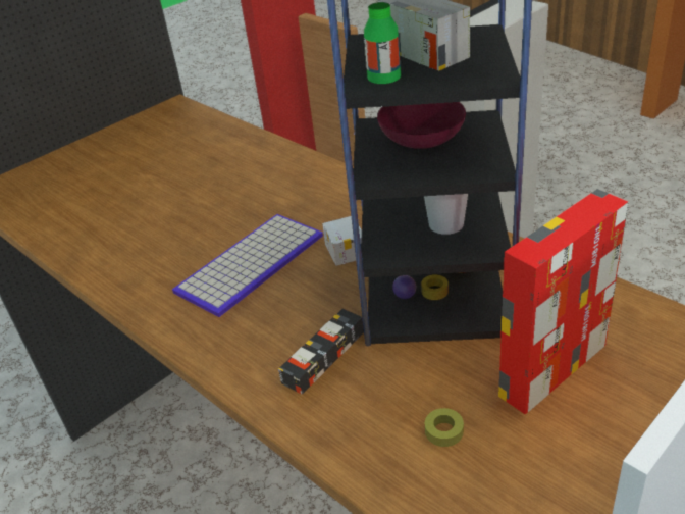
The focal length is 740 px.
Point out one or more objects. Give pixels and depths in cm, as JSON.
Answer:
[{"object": "keyboard", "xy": [247, 264], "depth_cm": 149.3}, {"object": "bowl", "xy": [421, 123], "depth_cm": 124.5}]

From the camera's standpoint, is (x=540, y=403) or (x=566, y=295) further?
(x=540, y=403)

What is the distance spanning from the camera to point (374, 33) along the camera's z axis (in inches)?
39.53

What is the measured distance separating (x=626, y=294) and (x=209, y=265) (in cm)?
80.2

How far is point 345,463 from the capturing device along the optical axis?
3.633 feet

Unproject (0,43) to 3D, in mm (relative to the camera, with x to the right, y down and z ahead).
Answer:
(-813, -508, 1804)

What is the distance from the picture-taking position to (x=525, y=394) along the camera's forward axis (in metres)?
1.117

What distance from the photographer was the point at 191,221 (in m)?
1.667

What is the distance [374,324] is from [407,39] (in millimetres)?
496

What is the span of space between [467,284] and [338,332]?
10.66 inches

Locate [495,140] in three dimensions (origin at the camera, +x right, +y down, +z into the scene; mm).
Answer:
(247, -188, 1190)

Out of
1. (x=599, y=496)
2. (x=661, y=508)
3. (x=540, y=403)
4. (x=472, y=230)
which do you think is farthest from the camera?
(x=472, y=230)

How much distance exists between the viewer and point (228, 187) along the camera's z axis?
1770 millimetres

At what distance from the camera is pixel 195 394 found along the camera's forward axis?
2.535 meters

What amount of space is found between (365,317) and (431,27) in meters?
0.486

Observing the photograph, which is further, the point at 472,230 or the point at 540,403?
the point at 472,230

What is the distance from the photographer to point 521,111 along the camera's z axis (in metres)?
1.015

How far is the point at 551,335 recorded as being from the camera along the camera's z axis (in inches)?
42.72
